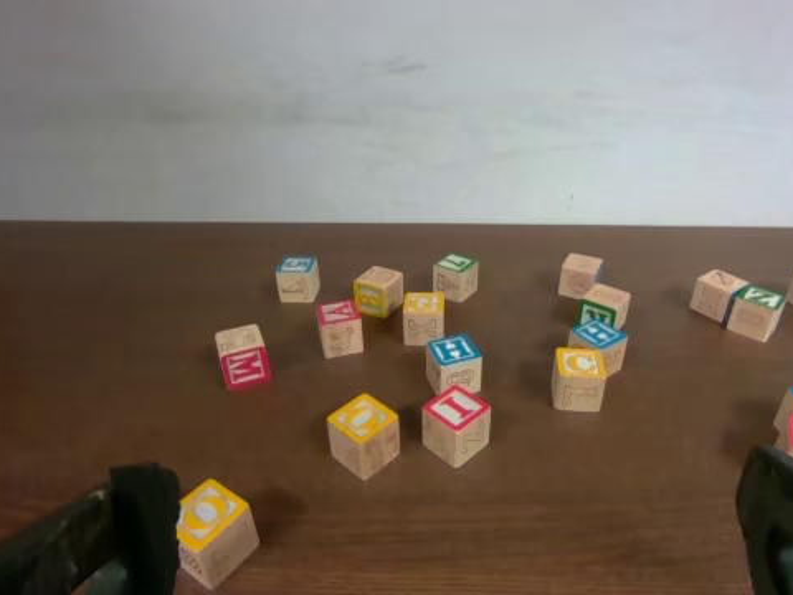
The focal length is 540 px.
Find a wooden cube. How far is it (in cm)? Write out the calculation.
Location: (362, 423)
Edges: (335, 458), (393, 412)
Apparent size = sqrt((393 - 335)^2 + (458 - 412)^2) = 74 px
True size ≈ 4.6 cm
Distance = focal length * true size / apparent size = 540 * 4.6 / 74 = 33.6 cm
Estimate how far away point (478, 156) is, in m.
0.596
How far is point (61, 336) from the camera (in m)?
0.442
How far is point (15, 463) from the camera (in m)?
0.324
